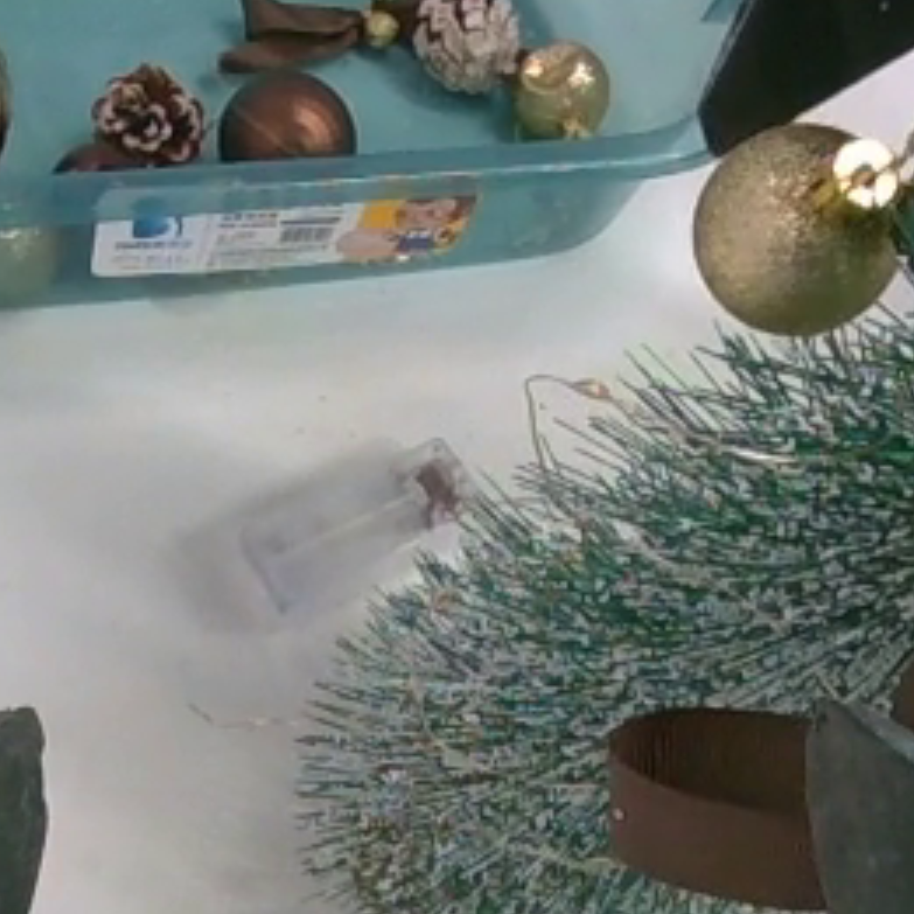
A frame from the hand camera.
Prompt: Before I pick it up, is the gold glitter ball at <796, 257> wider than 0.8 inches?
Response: Yes.

